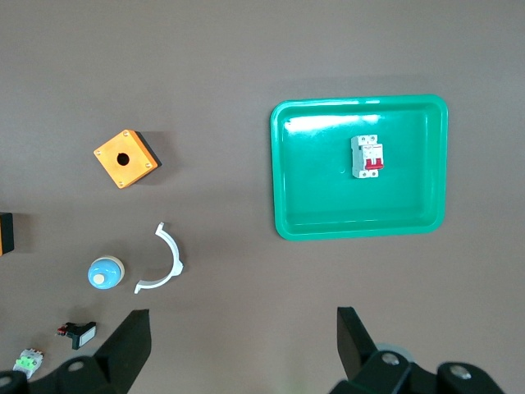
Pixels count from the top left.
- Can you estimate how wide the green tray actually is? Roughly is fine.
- approx. 33 centimeters
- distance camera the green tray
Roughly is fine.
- approx. 63 centimeters
